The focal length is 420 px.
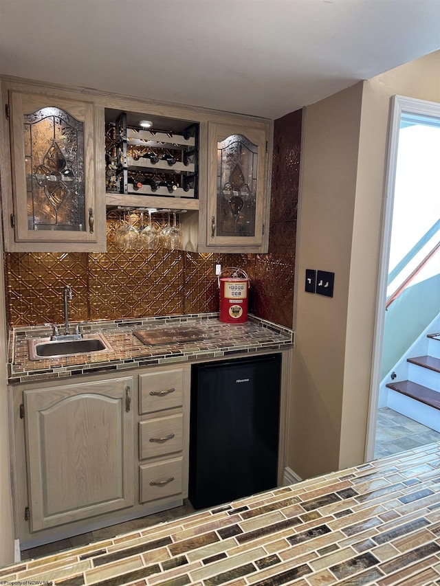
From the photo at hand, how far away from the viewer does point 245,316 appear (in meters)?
3.02

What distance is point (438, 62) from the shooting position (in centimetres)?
221

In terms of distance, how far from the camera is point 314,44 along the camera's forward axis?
65.6 inches

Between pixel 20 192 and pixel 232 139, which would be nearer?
pixel 20 192

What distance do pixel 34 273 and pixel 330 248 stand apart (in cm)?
173

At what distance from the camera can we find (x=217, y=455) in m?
2.48

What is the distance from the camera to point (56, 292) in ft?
8.53

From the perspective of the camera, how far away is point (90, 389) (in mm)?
2152

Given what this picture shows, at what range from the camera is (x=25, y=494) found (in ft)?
6.83

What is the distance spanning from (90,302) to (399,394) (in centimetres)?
262

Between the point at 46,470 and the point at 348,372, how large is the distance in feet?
5.33

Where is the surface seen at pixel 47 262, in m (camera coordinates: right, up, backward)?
(-1.04, 0.19, -2.55)

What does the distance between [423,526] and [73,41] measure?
2.00 m

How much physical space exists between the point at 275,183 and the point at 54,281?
1.53 meters

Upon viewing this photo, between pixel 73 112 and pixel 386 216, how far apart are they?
1735mm

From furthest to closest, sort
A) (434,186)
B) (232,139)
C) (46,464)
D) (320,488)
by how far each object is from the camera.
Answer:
1. (434,186)
2. (232,139)
3. (46,464)
4. (320,488)

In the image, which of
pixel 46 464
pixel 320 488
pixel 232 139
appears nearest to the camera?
pixel 320 488

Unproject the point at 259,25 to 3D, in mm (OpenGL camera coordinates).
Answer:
(142, 960, -1520)

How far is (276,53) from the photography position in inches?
69.1

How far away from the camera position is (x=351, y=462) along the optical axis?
7.68 ft

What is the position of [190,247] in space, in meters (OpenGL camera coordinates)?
(-0.20, 0.30, -2.77)

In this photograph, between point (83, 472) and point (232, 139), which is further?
point (232, 139)

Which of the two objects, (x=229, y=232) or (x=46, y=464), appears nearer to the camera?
(x=46, y=464)
